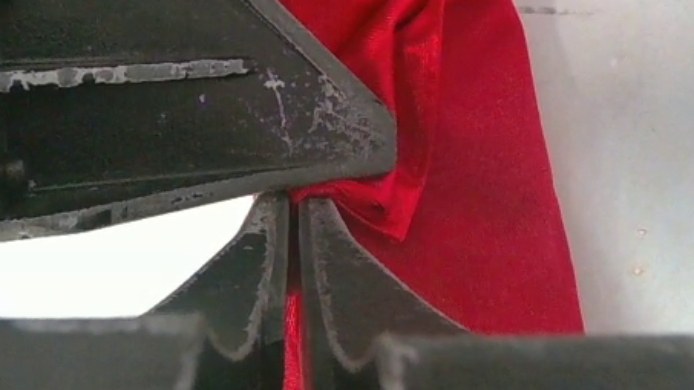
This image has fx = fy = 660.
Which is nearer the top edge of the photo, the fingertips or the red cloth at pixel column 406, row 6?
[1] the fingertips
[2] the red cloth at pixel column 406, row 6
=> 2
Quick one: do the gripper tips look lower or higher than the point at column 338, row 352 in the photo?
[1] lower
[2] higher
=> 2
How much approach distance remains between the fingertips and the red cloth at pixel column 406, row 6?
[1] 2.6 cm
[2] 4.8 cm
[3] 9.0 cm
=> 1
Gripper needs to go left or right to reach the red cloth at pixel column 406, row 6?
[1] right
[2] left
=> 1
